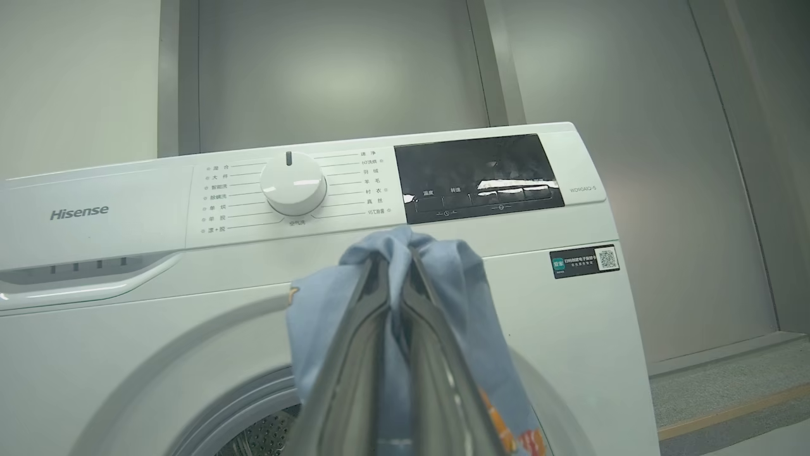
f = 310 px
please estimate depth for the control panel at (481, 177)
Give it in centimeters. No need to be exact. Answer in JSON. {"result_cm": 31}
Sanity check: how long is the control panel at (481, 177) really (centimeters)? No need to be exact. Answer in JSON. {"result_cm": 16}
